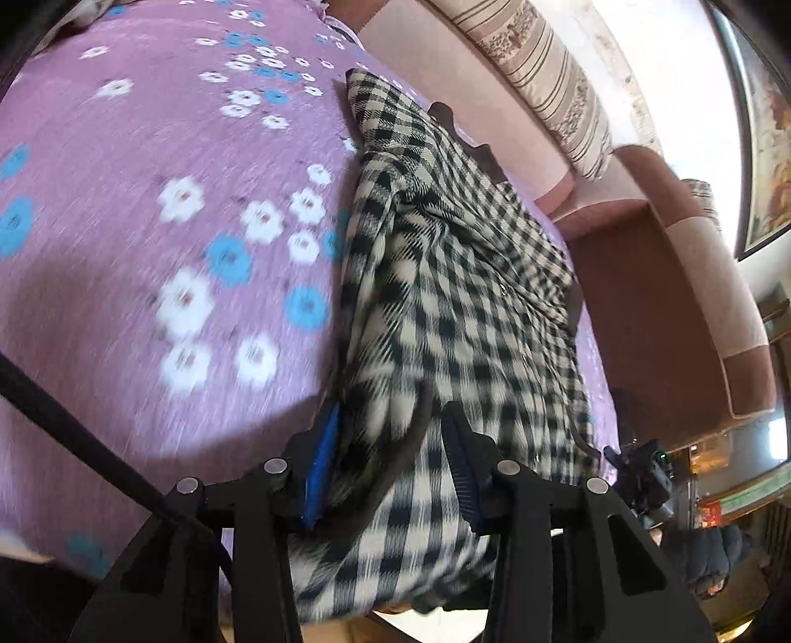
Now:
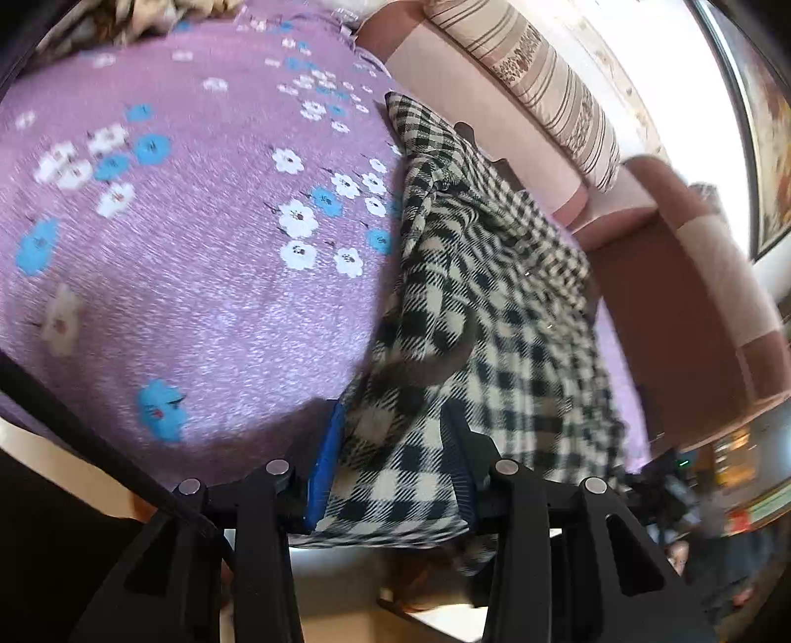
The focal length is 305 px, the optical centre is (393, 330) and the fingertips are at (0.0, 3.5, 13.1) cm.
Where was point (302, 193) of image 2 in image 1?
[194, 253]
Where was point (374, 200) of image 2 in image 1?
[304, 235]
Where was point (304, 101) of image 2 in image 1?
[232, 90]
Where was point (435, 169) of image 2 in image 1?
[396, 178]
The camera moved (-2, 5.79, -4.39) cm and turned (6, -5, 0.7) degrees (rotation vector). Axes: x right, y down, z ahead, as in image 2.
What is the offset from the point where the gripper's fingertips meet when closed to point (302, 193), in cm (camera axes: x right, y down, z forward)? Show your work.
In image 1: (194, 253)
Lens distortion: large, but it mostly cancels out here
With the camera's turn undone = (194, 253) rotated by (-6, 5, -0.7) degrees = (233, 291)
Shift in y = 291 - 193 = 98 px
Pixels from centre = 291 - 330 = -39 px
Depth = (focal length × move down - pixels from centre × move ahead) / shift = (305 × 5.79 - (-39) × (-4.39)) / 98 = (1765.95 - 171.21) / 98 = 1594.74 / 98 = 16.3 cm
Right of the camera ≈ -5.4 cm
Down from the camera ≈ -8.2 cm
Offset = (right, down, depth) - fingertips = (-5.4, -8.2, 16.3) - (0.0, 3.5, 13.1) = (-5.4, -11.7, 3.2) cm
Between the fingers? no
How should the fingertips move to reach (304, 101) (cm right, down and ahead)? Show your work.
In image 1: (232, 90)
Lens distortion: large, but it mostly cancels out here
With the camera's turn undone = (232, 90) rotated by (-6, 5, -0.7) degrees = (272, 147)
Shift in y = 147 - 101 = 46 px
Pixels from centre = 147 - 330 = -183 px
Depth = (focal length × move down - pixels from centre × move ahead) / shift = (305 × 5.79 - (-183) × (-4.39)) / 46 = (1765.95 - 803.37) / 46 = 962.58 / 46 = 20.9 cm
Right of the camera ≈ -8.1 cm
Down from the camera ≈ -20.8 cm
Offset = (right, down, depth) - fingertips = (-8.1, -20.8, 20.9) - (0.0, 3.5, 13.1) = (-8.1, -24.3, 7.8) cm
Between the fingers? no
